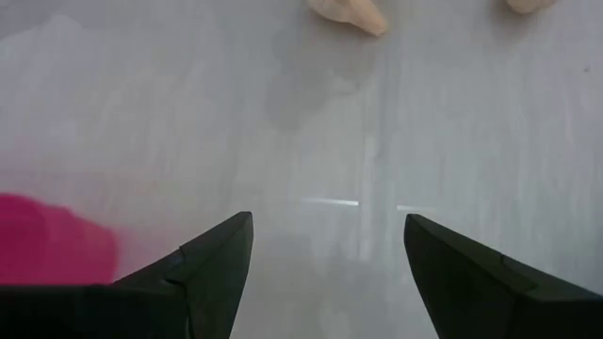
1. Looking down the gripper's axis, how far ahead of the tips is the pink tray at x=47, y=234?
(a) 2.0 cm
(b) 4.1 cm
a
2. Camera view: the pink tray at x=47, y=234 left or right of the gripper?
(a) left
(b) right
a
3. Q: Based on the wrist camera image, which vertical direction must the end effector shift to point directly at the pink tray at x=47, y=234?
(a) down
(b) up
a
